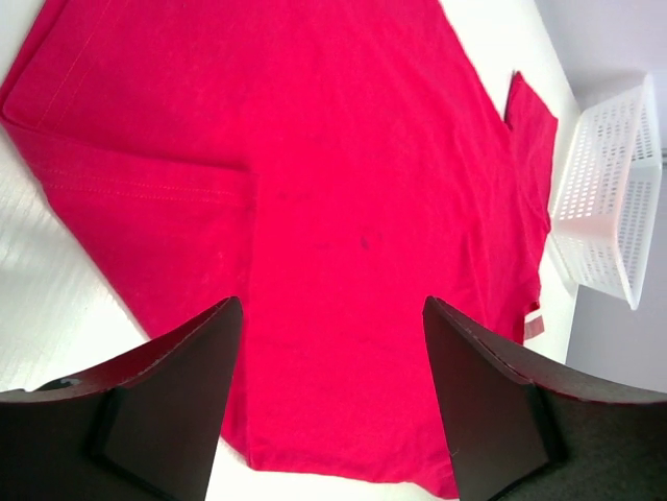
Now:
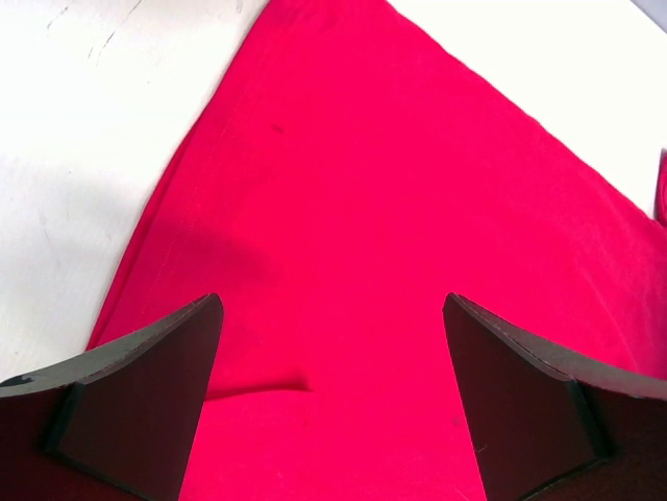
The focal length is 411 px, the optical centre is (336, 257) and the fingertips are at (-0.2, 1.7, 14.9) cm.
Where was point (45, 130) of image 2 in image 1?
out of view
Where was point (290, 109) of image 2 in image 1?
out of view
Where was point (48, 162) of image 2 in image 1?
out of view
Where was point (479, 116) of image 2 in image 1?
out of view
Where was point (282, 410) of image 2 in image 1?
[226, 188]
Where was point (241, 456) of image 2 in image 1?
[185, 225]
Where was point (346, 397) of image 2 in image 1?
[281, 191]
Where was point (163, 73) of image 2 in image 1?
out of view
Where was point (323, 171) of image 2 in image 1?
out of view
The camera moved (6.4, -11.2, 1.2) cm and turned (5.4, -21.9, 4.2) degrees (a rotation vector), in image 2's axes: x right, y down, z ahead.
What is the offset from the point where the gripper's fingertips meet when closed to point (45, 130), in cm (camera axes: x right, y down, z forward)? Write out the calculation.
Same point in image 1: out of view, so can't triangulate
Depth ≈ 21.8 cm
Right of the camera ≈ -15.7 cm
Down from the camera ≈ -6.8 cm
From the fingertips = (right, down, depth) - fingertips = (-15.7, -6.8, 21.8) - (-0.2, 1.7, 14.9) = (-15.5, -8.5, 6.9) cm
Would the fingertips close on that exact spot? no
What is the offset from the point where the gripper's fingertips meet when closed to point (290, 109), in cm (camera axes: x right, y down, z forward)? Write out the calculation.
Same point in image 1: out of view, so can't triangulate
Depth ≈ 27.3 cm
Right of the camera = (x - centre x) × depth / focal length = (290 - 336) × 27.3 / 411 = -3.1 cm
Down from the camera = (y - centre y) × depth / focal length = (109 - 257) × 27.3 / 411 = -9.8 cm
From the fingertips = (right, down, depth) - fingertips = (-3.1, -9.8, 27.3) - (-0.2, 1.7, 14.9) = (-2.9, -11.5, 12.4) cm
Would the fingertips close on that exact spot? no
